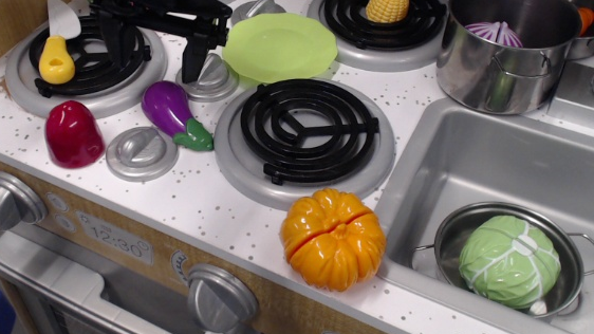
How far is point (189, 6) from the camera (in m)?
0.44
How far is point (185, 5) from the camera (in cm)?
44.5
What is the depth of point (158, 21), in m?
0.46
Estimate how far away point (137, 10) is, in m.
0.46
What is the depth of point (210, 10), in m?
0.45
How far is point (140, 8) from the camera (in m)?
0.46
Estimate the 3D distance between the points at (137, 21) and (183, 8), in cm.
4.1
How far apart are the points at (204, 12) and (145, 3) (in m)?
0.04
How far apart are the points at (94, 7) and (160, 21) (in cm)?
4.9
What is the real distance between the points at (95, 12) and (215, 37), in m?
0.09
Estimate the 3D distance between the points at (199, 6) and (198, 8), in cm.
0.3
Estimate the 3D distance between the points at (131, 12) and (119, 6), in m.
0.01
